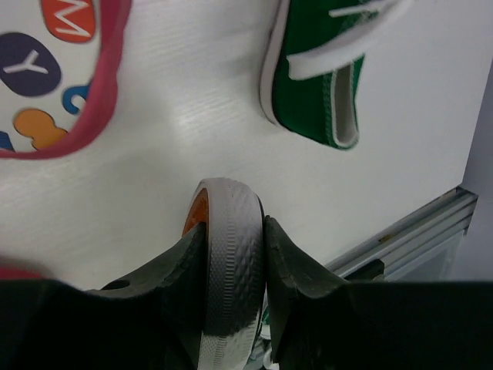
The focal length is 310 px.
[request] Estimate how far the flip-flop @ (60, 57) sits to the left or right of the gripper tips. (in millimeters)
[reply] 79mm left
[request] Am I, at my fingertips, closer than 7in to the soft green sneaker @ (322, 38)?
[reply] Yes
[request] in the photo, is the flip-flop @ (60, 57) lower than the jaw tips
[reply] No
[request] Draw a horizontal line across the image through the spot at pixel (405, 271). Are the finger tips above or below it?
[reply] Above
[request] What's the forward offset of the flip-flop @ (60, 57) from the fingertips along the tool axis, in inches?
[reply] 2.0in
